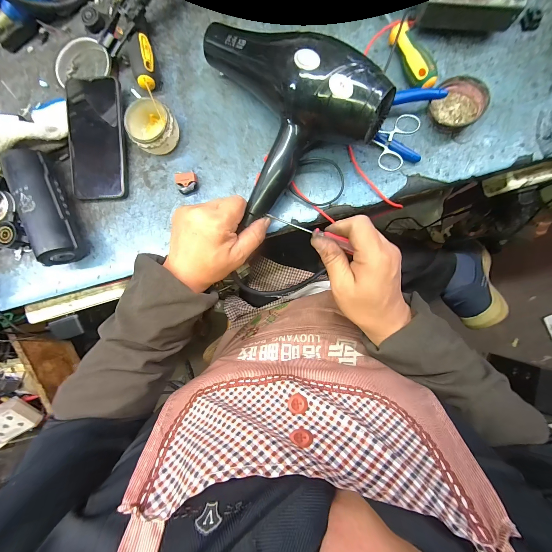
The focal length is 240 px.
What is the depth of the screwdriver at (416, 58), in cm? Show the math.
Opposite edges: (397, 23), (428, 87)
Real span parallel to the image plane ≈ 8.9 cm
Span in pixels = √((428 − 397)² + (87 − 23)²) = 71 px
Distance = focal length × real span / span in pixels = 240 × 8.9 / 71 = 30.1 cm
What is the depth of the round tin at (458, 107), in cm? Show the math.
Opposite edges: (429, 103), (489, 103)
Real span parallel to the image plane ≈ 7.4 cm
Span in pixels = 489 − 429 = 60 px
Distance = focal length × real span / span in pixels = 240 × 7.4 / 60 = 29.6 cm
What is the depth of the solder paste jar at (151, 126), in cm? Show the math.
Opposite edges: (151, 97), (151, 154)
Real span parallel to the image plane ≈ 7.7 cm
Span in pixels = 154 − 97 = 57 px
Distance = focal length × real span / span in pixels = 240 × 7.7 / 57 = 32.4 cm
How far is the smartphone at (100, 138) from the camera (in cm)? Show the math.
Opposite edges: (92, 79), (102, 200)
Real span parallel to the image plane ≈ 16.9 cm
Span in pixels = √((102 − 92)² + (200 − 79)²) = 121 px
Distance = focal length × real span / span in pixels = 240 × 16.9 / 121 = 33.5 cm
